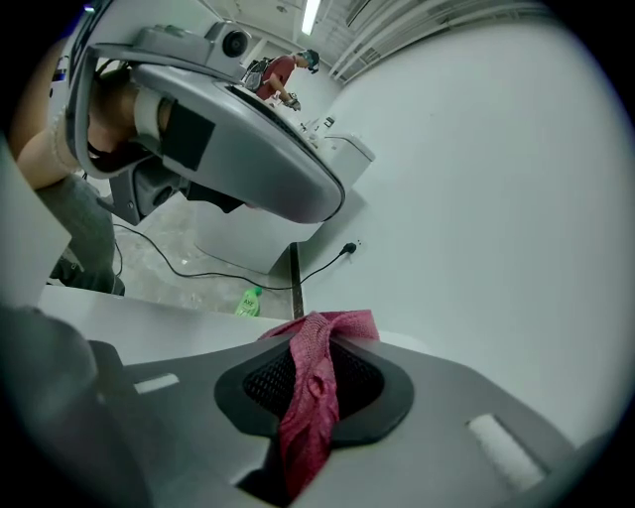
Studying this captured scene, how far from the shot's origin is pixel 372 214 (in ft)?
1.670

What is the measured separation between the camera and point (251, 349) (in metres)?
0.072

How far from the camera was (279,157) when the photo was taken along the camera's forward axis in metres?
0.042

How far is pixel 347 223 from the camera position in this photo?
1.998 ft

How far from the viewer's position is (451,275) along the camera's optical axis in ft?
0.809

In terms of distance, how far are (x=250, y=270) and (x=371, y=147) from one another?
0.906 meters

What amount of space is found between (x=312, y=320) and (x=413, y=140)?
715 millimetres

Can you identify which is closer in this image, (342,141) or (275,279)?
(342,141)

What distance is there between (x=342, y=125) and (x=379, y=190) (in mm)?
1269

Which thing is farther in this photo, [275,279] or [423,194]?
[275,279]

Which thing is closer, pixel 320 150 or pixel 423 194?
pixel 423 194

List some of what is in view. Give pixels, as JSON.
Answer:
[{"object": "cloth", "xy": [313, 397]}]

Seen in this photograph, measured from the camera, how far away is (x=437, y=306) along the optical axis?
25.2 centimetres

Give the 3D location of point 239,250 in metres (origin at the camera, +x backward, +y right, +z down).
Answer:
(-0.611, -0.348, -0.031)

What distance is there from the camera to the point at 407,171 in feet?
1.405

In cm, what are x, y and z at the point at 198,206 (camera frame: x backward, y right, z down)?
(-45.6, -45.0, -19.1)

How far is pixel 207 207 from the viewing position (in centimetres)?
45.8

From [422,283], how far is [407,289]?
0.129 feet
